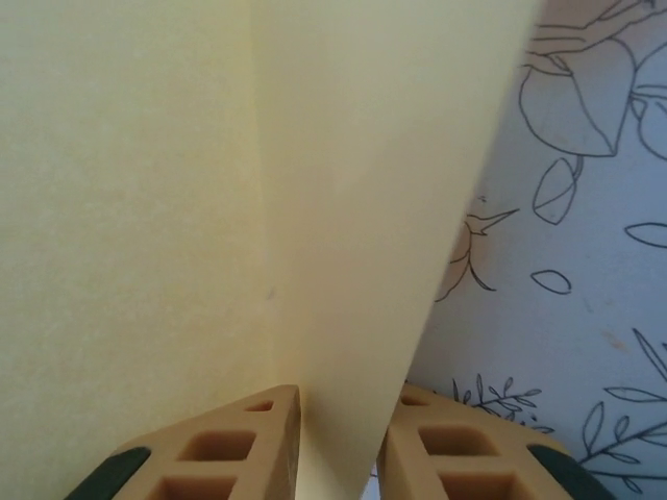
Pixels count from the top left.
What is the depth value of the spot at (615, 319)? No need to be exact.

6 centimeters.

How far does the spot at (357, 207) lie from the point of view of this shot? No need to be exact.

8 centimeters.

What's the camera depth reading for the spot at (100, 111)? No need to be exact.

8 centimeters.

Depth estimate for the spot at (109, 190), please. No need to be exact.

8 centimeters.

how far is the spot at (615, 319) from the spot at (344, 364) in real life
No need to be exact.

5 centimeters.

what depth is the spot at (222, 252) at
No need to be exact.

9 centimeters.

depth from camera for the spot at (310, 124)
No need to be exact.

8 centimeters.

